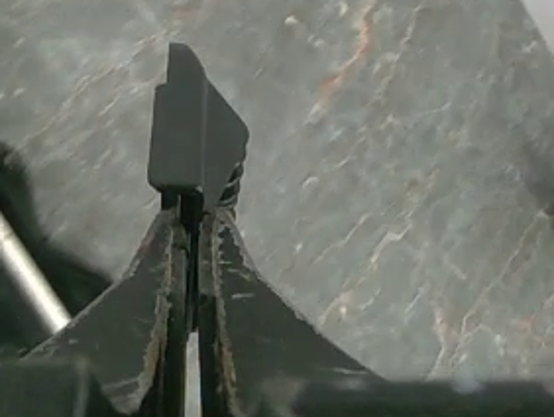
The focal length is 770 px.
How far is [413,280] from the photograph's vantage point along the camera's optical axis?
1.640ft

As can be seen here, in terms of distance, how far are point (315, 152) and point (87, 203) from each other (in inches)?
6.07

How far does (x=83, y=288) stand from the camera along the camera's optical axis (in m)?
0.369

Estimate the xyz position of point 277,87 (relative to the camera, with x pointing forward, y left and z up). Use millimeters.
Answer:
(481, 0, 76)

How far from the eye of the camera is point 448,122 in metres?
0.554

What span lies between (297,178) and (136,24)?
0.133 m

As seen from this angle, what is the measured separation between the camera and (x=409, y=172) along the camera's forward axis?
0.522m

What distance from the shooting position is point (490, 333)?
523mm

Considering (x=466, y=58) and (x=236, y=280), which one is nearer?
(x=236, y=280)

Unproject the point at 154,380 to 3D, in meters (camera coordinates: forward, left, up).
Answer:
(0.074, 0.012, -0.016)

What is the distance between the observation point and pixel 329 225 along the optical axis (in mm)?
476

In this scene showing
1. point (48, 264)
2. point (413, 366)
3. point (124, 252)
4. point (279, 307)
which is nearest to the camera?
point (279, 307)

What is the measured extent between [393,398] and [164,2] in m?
0.442

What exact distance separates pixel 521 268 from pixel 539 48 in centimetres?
19.2

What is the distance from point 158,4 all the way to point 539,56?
334 millimetres

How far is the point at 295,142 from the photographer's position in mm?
477

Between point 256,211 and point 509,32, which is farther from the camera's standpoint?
point 509,32

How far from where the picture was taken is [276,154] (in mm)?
468

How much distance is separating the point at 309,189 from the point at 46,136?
0.164 m

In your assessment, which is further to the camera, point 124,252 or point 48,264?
point 124,252

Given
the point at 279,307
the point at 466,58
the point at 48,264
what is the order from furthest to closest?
the point at 466,58 → the point at 48,264 → the point at 279,307

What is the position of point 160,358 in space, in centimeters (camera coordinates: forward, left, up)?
(8.1, 1.2, -1.6)

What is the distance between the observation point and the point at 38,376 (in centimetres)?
3.5
